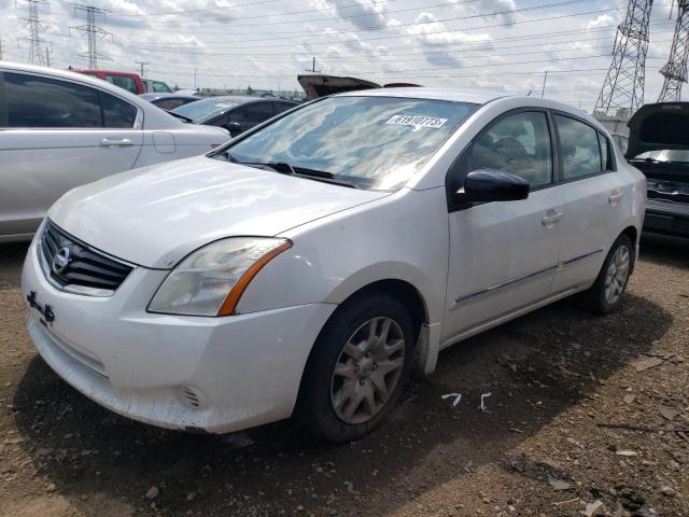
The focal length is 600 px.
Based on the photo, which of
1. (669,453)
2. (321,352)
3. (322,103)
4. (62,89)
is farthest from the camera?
(62,89)

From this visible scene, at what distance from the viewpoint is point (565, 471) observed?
2.65m

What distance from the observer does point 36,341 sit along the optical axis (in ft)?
8.68

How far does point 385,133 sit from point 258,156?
746 mm

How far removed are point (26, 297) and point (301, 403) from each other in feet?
4.39

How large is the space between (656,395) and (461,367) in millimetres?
1111

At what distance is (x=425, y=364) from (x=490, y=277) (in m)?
0.59

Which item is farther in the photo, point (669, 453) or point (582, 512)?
point (669, 453)

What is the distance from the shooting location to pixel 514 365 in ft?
12.0

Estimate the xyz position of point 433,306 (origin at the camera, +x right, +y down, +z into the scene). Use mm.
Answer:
(421, 227, 2844)

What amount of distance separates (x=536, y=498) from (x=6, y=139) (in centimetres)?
427

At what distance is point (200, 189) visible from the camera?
2793mm

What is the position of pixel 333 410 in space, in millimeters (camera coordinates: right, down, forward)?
(-47, 638, 2514)

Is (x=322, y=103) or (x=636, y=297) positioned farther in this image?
(x=636, y=297)

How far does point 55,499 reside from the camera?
87.4 inches

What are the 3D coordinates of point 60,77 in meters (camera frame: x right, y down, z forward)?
(-2.26, -1.45, 4.79)

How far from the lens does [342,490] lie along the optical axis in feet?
7.84

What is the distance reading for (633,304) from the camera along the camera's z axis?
5.05 metres

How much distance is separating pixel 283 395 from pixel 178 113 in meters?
7.44

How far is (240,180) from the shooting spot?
293 cm

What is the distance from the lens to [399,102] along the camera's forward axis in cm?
350

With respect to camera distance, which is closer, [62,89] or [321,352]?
[321,352]

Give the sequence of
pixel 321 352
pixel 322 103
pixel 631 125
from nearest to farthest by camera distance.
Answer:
pixel 321 352 < pixel 322 103 < pixel 631 125
